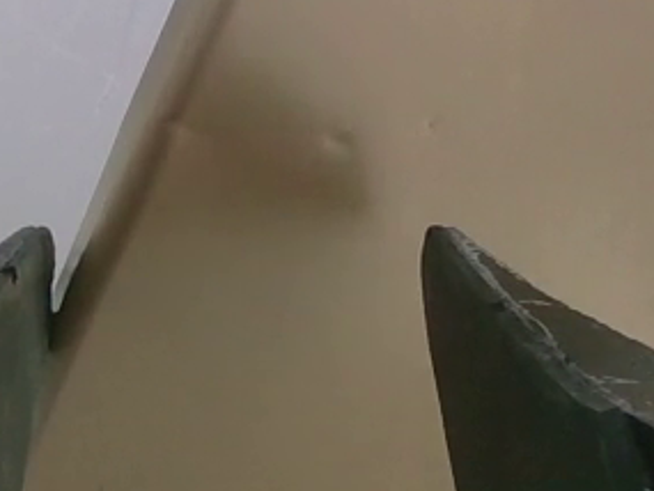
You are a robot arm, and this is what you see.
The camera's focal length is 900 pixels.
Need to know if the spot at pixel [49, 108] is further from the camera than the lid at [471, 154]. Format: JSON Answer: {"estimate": true}
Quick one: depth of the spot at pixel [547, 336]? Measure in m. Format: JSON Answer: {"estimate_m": 0.100}
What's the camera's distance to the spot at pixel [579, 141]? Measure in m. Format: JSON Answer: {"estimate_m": 0.176}
